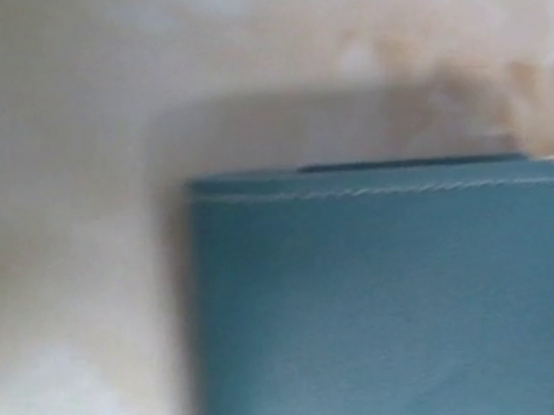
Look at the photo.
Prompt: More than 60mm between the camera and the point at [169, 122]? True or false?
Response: True

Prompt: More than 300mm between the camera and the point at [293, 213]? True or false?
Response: False

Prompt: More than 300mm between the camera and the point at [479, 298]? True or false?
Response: False

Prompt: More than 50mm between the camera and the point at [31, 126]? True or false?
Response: True

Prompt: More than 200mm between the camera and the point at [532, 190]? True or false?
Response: False

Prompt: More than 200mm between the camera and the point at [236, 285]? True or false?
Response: False

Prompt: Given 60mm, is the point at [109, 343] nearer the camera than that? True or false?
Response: False

